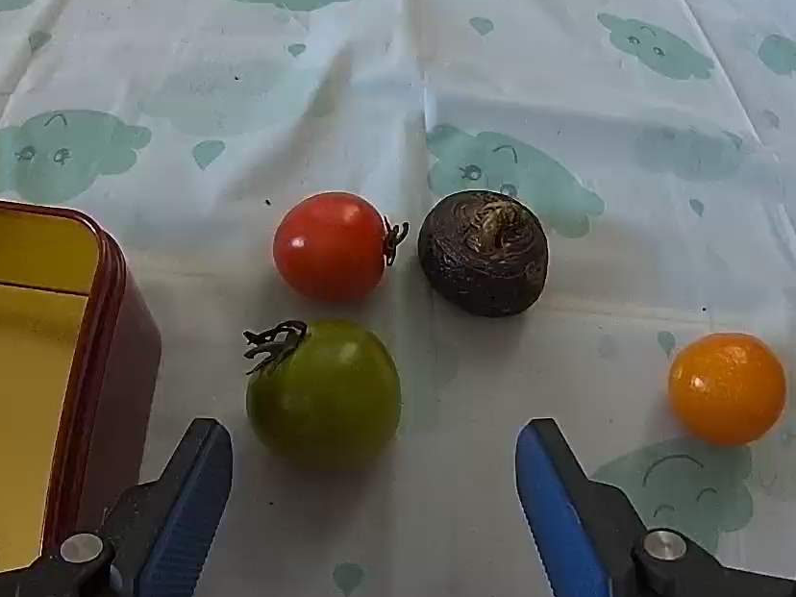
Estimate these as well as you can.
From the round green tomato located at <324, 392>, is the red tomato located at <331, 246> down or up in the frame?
up
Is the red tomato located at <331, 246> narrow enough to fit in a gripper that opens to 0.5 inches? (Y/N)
N
